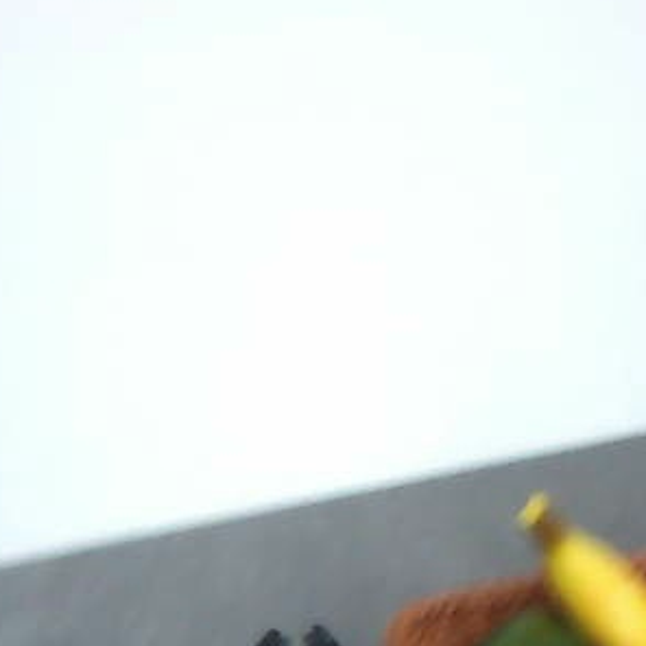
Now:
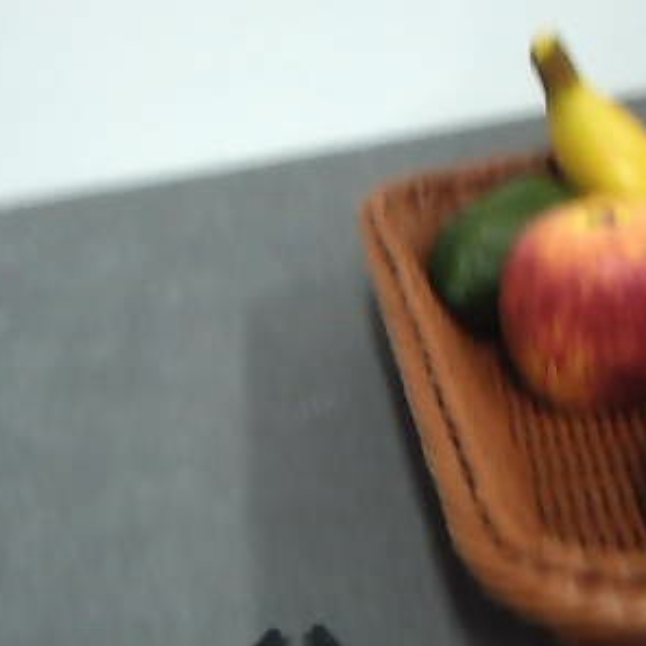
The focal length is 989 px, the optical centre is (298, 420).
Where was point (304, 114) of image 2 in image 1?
[319, 463]
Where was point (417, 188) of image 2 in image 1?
[435, 611]
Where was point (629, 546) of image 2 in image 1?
out of view
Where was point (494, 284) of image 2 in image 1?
out of view
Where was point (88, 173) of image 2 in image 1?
[124, 519]
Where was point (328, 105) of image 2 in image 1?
[341, 455]
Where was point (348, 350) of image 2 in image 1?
out of view
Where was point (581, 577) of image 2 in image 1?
out of view
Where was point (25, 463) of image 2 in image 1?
out of view
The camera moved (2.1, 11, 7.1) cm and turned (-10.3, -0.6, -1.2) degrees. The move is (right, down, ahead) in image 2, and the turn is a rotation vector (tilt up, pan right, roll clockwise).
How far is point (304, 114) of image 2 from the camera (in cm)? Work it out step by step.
In image 1: (319, 463)
Lens distortion: small
Corrected for the turn = (319, 463) rotated by (10.3, 0.6, 1.2) degrees = (331, 285)
Shift in y = 285 - 114 = 171 px
Pixels from centre = 285 - 420 = -135 px
Depth = (focal length * move down - pixels from centre * move ahead) / shift = (989 * 11 - (-135) * 7.1) / 171 = (10879 - (-958.5)) / 171 = 11837.5 / 171 = 69.2 cm
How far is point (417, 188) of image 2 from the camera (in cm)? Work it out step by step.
In image 1: (435, 611)
Lens distortion: small
Corrected for the turn = (435, 611) rotated by (10.3, 0.6, 1.2) degrees = (441, 434)
Shift in y = 434 - 188 = 246 px
Pixels from centre = 434 - 420 = 14 px
Depth = (focal length * move down - pixels from centre * move ahead) / shift = (989 * 11 - 14 * 7.1) / 246 = (10879 - 99.4) / 246 = 10779.6 / 246 = 43.8 cm
